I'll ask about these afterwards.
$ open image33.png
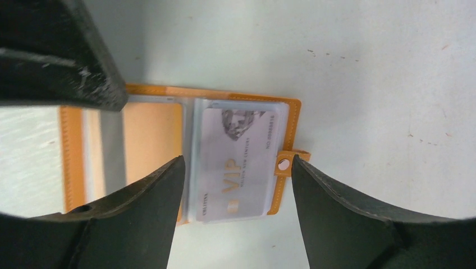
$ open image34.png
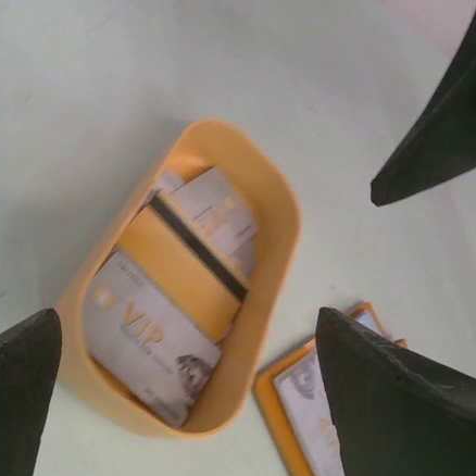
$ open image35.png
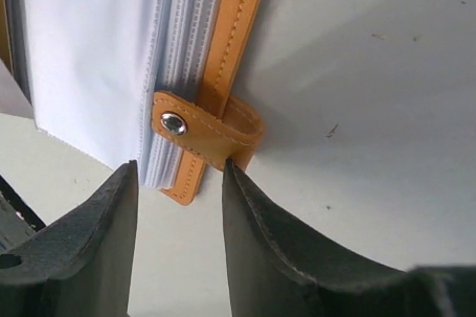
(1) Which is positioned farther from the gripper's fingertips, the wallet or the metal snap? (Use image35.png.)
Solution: the wallet
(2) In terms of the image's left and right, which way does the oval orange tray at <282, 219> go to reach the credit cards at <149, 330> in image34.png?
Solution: left
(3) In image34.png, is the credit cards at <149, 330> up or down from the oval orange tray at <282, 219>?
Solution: down
